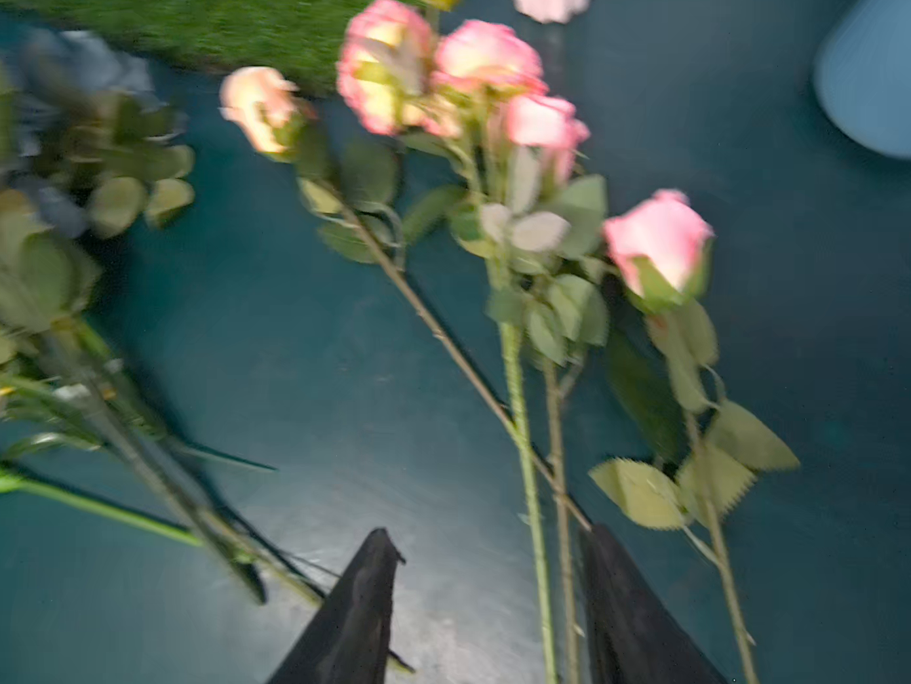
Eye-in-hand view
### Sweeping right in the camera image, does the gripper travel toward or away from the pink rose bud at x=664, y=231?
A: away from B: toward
B

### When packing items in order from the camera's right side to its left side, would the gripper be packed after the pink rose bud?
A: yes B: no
A

